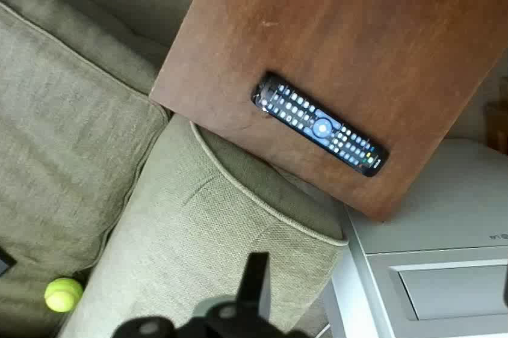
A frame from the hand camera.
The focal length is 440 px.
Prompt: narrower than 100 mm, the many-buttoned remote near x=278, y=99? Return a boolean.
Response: true

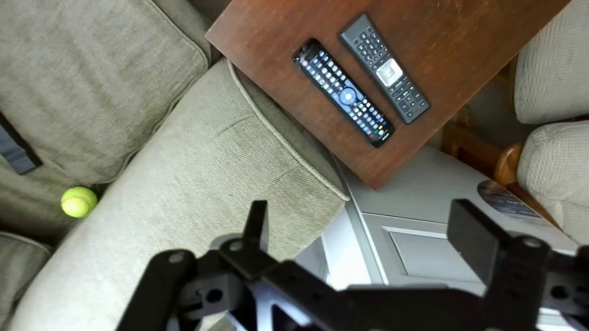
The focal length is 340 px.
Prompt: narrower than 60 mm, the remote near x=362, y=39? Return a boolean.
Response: true

